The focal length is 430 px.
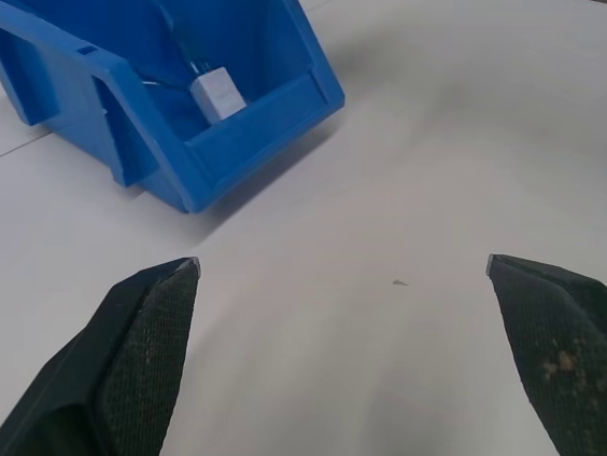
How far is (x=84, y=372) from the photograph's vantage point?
0.060m

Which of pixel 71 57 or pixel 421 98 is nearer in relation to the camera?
pixel 71 57

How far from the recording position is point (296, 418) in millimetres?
148

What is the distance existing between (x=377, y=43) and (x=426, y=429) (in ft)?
1.015

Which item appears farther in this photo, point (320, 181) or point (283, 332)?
point (320, 181)

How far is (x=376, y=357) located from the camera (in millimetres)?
163

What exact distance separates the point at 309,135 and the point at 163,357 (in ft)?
0.687

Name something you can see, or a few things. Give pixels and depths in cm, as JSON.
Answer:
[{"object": "white coupler", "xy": [217, 91], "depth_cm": 24.4}]

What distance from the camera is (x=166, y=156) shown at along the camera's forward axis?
0.170 m

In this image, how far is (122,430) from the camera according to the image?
62 mm

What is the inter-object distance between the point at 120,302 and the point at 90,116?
159 mm

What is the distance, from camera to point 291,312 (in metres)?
0.180

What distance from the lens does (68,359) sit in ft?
0.206

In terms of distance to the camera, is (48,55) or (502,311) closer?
(502,311)

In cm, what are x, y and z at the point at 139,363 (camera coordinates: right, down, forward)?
(-2.6, 2.2, 6.8)

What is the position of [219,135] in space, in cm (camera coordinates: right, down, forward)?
(-3.7, -4.1, 18.9)

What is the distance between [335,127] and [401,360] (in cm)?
16.2

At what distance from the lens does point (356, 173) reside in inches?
9.67
